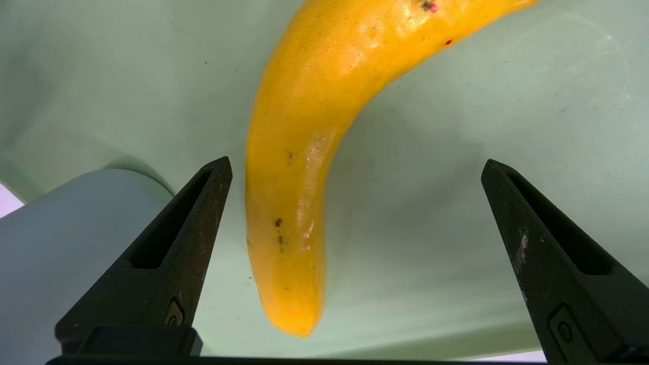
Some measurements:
Operator: From where this photo was taken, how far away is point x=107, y=36? I need it in cm.
Robot: 14.6 cm.
Operator: how far behind point x=608, y=313, depth-wise, is point x=604, y=190? I need it in cm.
Robot: 6.5 cm.
Operator: How far is point x=269, y=37 to point x=107, y=36? I need it in cm.
Robot: 7.8 cm.
Operator: If I'm looking through this camera, how far away is point x=521, y=169? I need it in cm.
Robot: 13.1 cm.
Operator: What's the range from the camera to point x=269, y=37? I need it in cm.
Robot: 12.9 cm.
